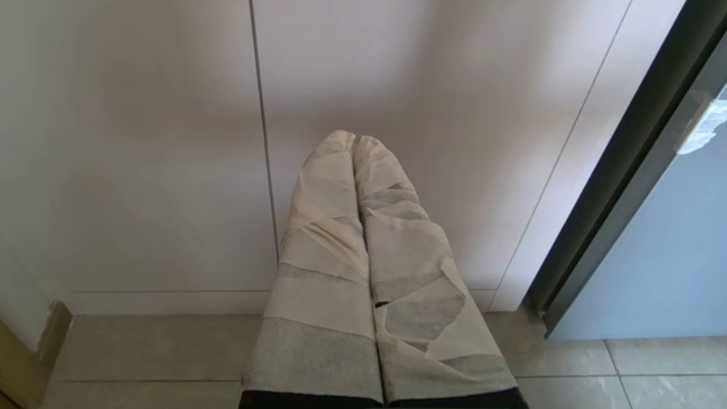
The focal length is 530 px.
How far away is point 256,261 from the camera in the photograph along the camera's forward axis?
39.68 inches

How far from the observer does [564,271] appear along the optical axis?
3.521 ft

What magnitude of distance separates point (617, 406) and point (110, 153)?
105.9 cm

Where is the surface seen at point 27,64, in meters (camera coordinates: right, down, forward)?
(-0.425, -0.177, 0.623)

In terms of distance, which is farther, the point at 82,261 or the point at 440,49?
the point at 82,261

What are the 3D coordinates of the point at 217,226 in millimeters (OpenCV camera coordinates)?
(-260, 38, 913)

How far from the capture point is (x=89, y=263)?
37.71 inches

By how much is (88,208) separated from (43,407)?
1.435 ft

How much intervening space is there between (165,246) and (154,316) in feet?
0.879

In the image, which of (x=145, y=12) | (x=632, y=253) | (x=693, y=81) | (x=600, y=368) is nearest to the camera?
(x=145, y=12)

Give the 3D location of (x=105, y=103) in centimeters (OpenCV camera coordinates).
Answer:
(-35.4, -13.8, 68.7)

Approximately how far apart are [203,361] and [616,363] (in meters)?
0.855

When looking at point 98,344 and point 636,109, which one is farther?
point 98,344

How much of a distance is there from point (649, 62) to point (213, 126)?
0.592 m

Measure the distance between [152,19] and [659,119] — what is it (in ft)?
2.257

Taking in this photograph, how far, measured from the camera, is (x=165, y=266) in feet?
3.265

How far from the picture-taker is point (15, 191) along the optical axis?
78.7 cm

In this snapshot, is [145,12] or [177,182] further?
[177,182]

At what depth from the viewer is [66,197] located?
2.669ft

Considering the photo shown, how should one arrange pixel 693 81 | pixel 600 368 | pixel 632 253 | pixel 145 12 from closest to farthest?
pixel 145 12
pixel 693 81
pixel 632 253
pixel 600 368

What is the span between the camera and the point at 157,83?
67.3 cm

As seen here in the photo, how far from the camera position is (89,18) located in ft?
1.938

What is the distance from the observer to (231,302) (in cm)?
111.3
